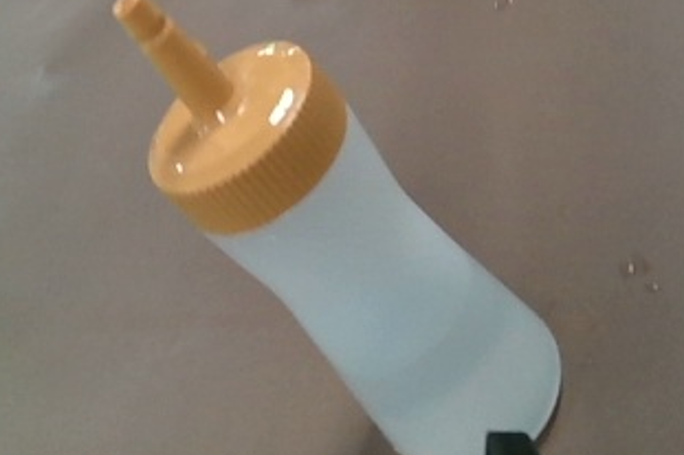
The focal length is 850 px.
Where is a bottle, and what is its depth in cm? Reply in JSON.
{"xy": [260, 150], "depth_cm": 20.0}
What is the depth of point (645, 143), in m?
0.347
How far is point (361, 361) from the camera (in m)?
0.252
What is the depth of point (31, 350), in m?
0.489
